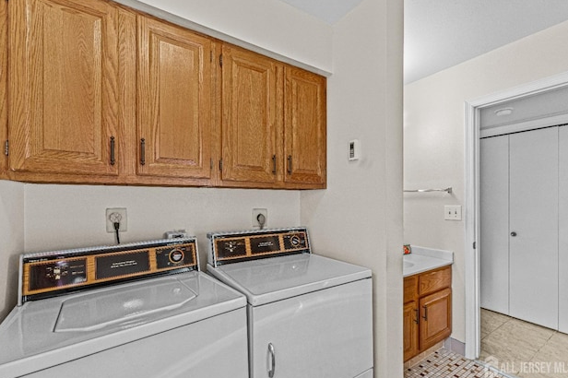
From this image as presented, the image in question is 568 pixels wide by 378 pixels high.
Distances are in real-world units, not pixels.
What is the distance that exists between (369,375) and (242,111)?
1488 mm

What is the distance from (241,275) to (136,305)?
1.55ft

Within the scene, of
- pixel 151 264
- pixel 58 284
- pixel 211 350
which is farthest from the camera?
pixel 151 264

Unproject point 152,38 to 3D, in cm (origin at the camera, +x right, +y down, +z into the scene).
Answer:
(-58, -66, 124)

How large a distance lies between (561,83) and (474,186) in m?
0.86

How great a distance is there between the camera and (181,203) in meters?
1.59

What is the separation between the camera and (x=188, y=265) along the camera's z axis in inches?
55.3

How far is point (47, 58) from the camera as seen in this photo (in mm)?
1037

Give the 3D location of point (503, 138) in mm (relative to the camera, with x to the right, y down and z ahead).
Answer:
(2328, -533, 2968)

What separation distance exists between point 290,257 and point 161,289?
2.57 feet

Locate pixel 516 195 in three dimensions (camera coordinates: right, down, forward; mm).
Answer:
(2403, 71, 2895)

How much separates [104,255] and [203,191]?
1.96 feet

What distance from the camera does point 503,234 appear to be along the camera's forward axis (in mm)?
3004

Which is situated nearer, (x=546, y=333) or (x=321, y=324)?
(x=321, y=324)

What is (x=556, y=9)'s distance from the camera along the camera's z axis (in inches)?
67.0

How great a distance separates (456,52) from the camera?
2.18m

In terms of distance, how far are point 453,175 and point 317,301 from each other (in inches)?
73.6

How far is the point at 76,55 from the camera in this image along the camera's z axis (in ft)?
3.57

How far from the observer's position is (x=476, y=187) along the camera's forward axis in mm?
2307

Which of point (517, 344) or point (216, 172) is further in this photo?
point (517, 344)

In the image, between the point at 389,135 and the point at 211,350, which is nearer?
the point at 211,350

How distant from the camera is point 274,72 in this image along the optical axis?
1.60 m

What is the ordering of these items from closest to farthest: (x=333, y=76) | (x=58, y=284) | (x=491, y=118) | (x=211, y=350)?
(x=211, y=350)
(x=58, y=284)
(x=333, y=76)
(x=491, y=118)
